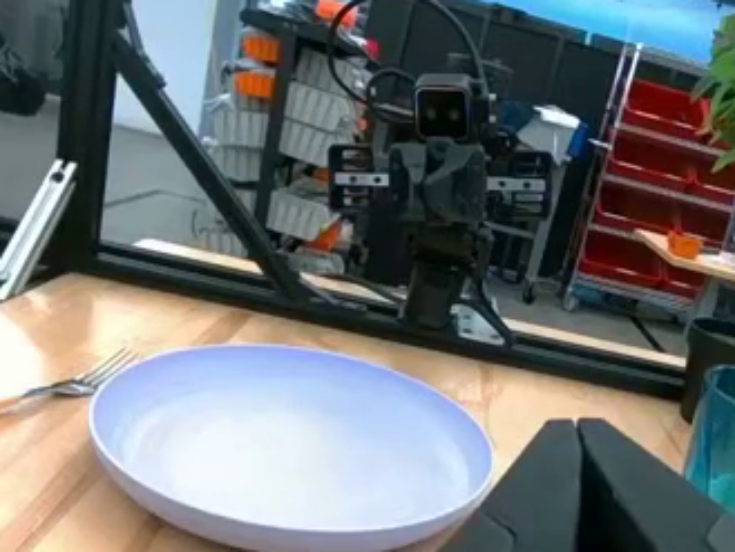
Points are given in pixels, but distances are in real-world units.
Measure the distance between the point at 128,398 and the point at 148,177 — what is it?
13.013 ft

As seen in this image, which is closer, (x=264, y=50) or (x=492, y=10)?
(x=264, y=50)

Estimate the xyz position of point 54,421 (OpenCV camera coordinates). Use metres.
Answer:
(-0.191, 0.092, 0.489)

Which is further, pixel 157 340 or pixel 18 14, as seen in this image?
pixel 18 14

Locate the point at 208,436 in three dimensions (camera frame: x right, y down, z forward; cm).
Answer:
(-10.2, 10.7, 50.0)

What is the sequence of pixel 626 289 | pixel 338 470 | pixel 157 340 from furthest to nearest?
pixel 626 289 > pixel 157 340 > pixel 338 470

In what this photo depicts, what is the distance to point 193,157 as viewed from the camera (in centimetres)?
75.4

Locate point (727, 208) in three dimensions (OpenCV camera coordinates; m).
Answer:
(1.727, -0.331, 3.273)

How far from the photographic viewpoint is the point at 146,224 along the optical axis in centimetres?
396.3

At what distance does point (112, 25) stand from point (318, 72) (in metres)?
1.746

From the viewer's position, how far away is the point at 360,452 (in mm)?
509

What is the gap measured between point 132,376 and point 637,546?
46.0 cm

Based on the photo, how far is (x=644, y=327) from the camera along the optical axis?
13.454 ft

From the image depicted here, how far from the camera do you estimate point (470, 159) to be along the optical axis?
0.556 meters

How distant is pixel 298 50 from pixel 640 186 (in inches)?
72.31

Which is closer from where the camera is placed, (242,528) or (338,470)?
(242,528)

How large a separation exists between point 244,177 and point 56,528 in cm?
218.7

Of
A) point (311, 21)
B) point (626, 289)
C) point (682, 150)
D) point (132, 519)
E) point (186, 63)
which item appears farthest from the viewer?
point (186, 63)

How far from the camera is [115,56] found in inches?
28.73

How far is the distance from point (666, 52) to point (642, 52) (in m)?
0.151

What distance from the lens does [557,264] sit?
12.387 ft

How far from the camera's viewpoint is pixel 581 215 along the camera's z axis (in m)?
3.598

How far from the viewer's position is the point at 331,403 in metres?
0.555
